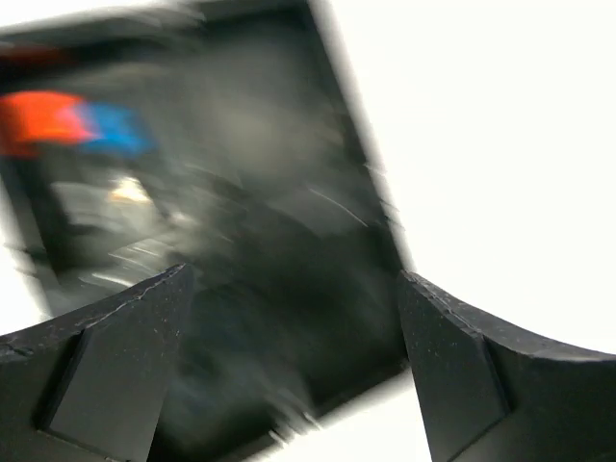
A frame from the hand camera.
Q: Compute the depth of the blue cap near (117,130) in camera coordinates. Tell me briefly.
A: 28.8 centimetres or so.
Q: Pixel (349,280) is how far from the camera? Answer in a sentence.
A: That's 34.1 centimetres.
Q: Estimate the distance between the camera and pixel (50,230). Tell me briefly.
A: 27.8 centimetres or so.
Q: How far is pixel (418,320) to the orange cap near (38,115)? Tell me briefly.
A: About 30.0 centimetres.
Q: How far is the orange cap near (38,115) from where the picture was taken? Answer in a sentence.
A: It's roughly 27.3 centimetres from the lens.
Q: does pixel (159,189) sit closer to the lens than pixel (179,294) does
(yes/no)
A: no
Q: Could you estimate how far pixel (418,320) is from the camera? Tell me briefly.
A: Looks like 12.1 centimetres.
